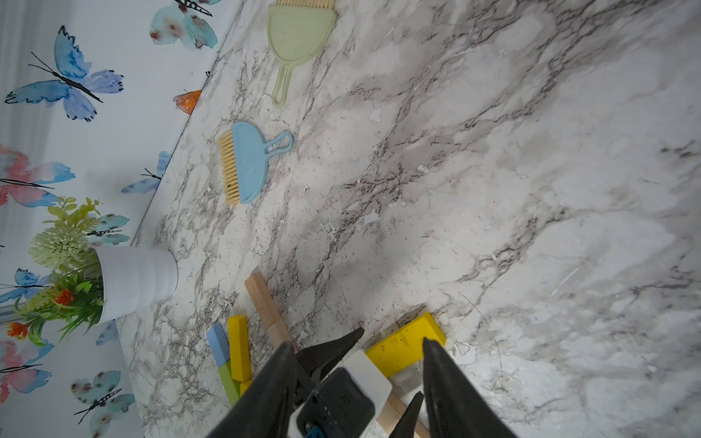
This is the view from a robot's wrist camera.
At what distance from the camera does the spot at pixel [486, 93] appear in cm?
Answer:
21.9cm.
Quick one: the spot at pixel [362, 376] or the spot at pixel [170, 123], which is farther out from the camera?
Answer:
The spot at pixel [170, 123].
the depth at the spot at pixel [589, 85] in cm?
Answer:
18.4cm.
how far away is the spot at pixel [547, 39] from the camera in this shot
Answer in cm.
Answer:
19.7cm.
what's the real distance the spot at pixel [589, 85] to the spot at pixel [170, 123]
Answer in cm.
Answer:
64.0cm.
